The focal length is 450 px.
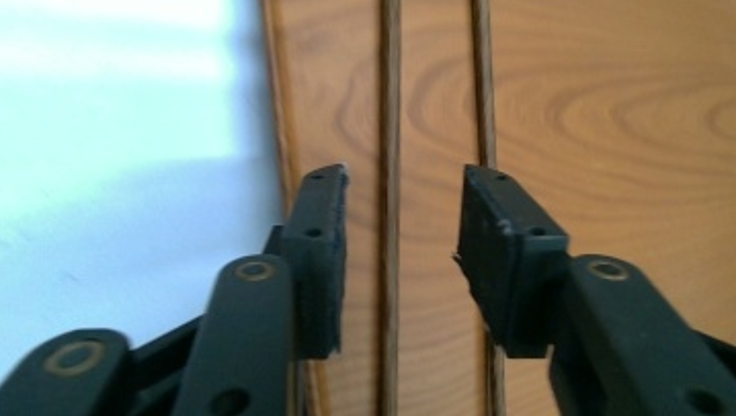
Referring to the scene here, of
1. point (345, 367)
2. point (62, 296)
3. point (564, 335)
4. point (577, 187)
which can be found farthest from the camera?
point (577, 187)

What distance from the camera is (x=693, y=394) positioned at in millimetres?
48

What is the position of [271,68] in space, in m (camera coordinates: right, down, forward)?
(-0.029, -0.042, 0.133)

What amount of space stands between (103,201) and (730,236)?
31.1 centimetres

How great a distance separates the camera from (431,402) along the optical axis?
0.149m

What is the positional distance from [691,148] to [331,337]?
25.7 centimetres

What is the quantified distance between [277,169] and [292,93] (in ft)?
0.081

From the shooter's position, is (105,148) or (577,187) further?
(577,187)

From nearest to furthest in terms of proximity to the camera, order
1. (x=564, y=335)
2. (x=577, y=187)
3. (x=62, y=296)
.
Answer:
(x=564, y=335) < (x=62, y=296) < (x=577, y=187)

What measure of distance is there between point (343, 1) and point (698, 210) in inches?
8.70

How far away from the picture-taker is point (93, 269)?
0.369ft

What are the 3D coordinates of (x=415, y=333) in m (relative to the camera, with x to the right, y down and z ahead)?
(0.016, 0.042, 0.149)

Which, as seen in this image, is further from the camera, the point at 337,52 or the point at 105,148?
the point at 337,52

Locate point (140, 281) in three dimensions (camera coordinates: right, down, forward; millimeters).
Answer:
(-59, 19, 117)

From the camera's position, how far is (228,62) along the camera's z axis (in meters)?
0.136

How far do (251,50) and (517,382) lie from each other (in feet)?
0.493

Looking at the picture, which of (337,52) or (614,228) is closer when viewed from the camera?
(337,52)

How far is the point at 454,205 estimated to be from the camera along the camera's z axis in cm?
16.4

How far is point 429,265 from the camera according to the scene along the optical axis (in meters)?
0.156

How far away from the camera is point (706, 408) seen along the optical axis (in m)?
0.048

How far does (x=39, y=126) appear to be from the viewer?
4.34 inches

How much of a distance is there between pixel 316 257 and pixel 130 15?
0.316ft

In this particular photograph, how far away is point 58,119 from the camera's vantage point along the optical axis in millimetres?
113
